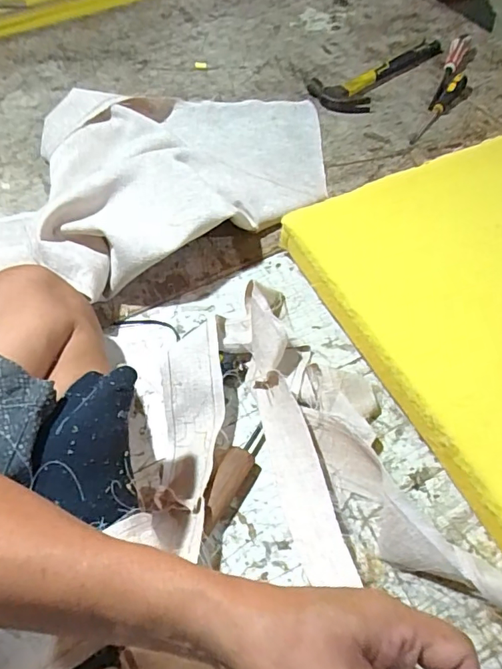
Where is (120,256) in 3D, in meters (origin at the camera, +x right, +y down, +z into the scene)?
(-0.167, -0.099, 0.614)

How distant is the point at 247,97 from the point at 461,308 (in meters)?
0.573

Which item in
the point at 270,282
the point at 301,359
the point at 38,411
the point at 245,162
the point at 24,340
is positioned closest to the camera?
the point at 38,411

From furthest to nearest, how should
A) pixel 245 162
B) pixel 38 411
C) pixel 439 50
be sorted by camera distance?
pixel 439 50, pixel 245 162, pixel 38 411

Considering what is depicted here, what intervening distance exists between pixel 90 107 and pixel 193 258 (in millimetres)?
327

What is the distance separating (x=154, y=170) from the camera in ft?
2.263

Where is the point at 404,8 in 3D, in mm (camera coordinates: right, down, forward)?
(299, -634, 936)

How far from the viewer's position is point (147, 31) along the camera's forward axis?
40.05 inches

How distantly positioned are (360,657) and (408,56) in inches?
37.00

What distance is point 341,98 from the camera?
833mm

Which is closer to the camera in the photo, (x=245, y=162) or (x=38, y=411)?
(x=38, y=411)

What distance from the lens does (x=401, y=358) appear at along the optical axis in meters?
0.514

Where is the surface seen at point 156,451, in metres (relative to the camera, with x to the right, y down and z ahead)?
(-0.107, 0.132, 0.545)

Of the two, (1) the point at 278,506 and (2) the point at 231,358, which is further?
(2) the point at 231,358

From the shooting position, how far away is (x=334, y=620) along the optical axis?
0.799 feet

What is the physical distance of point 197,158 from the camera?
722 mm

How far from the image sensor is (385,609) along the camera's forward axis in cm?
25.0

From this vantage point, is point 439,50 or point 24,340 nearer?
point 24,340

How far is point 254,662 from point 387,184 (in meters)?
0.581

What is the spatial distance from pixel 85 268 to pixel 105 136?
0.297 meters

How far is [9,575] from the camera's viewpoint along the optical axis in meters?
0.268

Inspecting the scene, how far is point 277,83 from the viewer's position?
889 mm

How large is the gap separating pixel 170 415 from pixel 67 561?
10.96 inches
